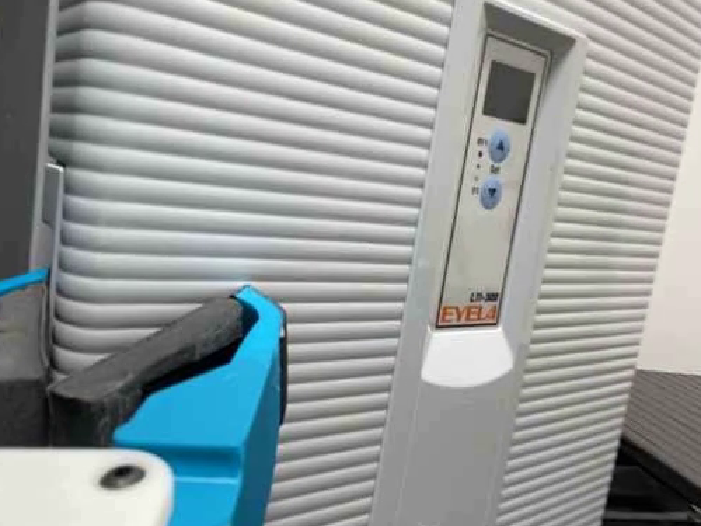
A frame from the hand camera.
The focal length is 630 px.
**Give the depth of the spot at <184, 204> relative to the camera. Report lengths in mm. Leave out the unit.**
170

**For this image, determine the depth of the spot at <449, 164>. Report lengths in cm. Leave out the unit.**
22.4

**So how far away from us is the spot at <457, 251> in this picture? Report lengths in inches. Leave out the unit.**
9.4

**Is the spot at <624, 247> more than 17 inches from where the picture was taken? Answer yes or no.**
No.

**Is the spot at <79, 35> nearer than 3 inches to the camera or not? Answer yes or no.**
No.

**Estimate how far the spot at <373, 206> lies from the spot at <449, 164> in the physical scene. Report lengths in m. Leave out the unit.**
0.036

